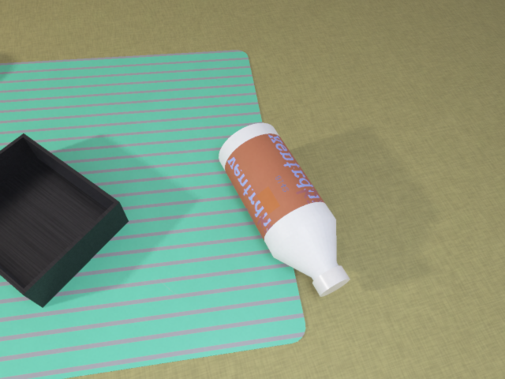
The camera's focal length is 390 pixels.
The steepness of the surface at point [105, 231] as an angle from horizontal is 90 deg.
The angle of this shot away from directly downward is 31 deg.
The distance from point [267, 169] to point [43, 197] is 9.2 inches.
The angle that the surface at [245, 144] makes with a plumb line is 67 deg.
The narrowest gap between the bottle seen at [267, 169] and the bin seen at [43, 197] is 4.2 inches.
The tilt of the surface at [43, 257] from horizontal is 0 deg.
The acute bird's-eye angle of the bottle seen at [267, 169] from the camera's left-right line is 63 deg.
